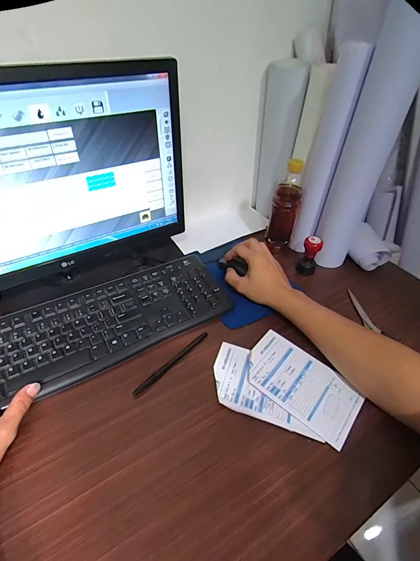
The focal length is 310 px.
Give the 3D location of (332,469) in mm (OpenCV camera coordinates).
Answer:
(145, 224, 370)

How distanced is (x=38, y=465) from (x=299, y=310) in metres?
0.407

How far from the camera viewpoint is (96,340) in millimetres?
461

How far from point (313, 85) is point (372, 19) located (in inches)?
4.55

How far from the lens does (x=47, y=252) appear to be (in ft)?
1.542

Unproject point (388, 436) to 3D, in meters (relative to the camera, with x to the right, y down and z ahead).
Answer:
(0.228, 0.201, 0.403)

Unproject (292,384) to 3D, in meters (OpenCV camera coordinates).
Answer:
(0.118, 0.150, 0.447)

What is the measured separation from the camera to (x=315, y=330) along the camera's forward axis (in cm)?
47.8

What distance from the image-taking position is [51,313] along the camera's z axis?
0.488 m

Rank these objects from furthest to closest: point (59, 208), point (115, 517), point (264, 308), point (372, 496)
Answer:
point (264, 308) > point (59, 208) > point (372, 496) > point (115, 517)

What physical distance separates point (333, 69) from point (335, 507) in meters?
0.622

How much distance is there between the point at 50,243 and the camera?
0.466 m

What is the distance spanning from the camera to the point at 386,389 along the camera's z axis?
1.356ft

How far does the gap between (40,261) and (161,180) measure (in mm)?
230

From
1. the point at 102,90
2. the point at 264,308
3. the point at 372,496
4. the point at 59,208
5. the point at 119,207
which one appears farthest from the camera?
the point at 264,308

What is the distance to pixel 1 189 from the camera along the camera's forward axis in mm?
393

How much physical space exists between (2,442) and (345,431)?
0.416m

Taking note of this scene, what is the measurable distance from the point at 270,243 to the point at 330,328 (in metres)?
0.276

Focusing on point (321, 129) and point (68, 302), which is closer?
point (68, 302)

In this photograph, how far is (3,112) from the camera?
0.357 meters

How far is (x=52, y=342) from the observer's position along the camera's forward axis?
0.452 metres

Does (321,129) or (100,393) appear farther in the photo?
(321,129)

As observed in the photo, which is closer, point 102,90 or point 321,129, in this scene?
point 102,90
